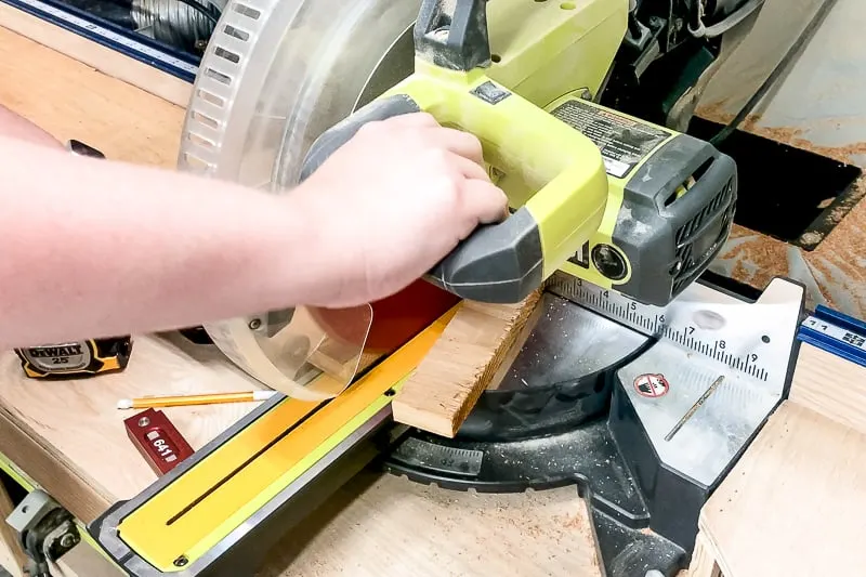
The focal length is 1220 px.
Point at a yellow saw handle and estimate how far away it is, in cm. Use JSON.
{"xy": [511, 153], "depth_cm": 77.7}
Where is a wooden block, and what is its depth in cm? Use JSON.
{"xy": [463, 364], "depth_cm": 91.8}
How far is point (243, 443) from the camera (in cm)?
90.7
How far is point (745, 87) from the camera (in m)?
1.284
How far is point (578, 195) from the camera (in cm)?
73.2
